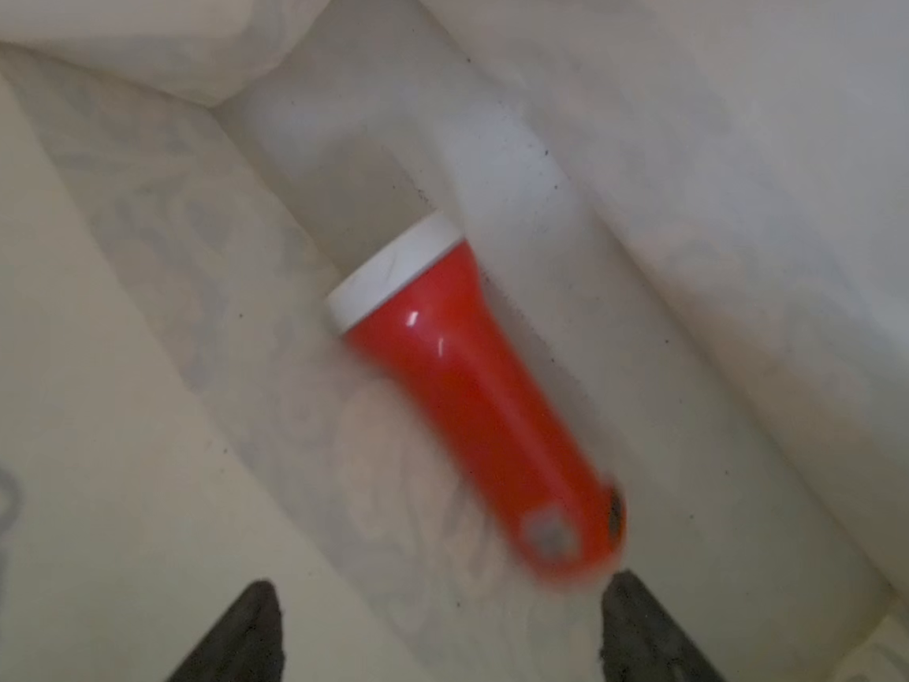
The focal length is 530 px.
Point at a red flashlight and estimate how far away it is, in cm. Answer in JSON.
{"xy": [408, 311], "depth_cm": 15.7}
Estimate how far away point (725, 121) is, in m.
0.109
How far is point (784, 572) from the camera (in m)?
0.202
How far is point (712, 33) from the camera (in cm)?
9.6
